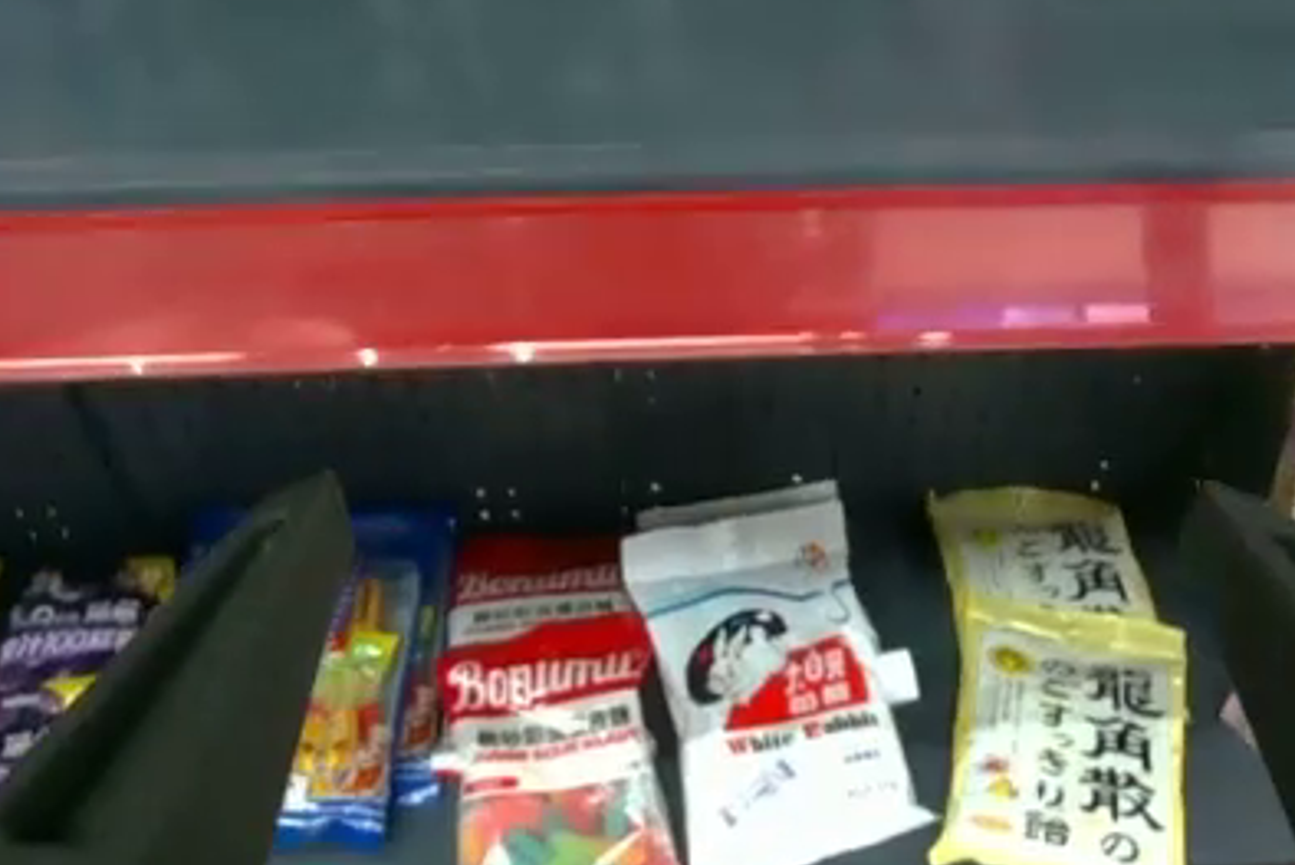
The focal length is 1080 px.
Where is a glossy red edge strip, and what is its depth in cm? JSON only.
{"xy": [645, 277], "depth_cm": 26.7}
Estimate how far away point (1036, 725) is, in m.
0.625
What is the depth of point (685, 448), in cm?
72.4
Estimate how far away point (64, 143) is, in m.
0.274
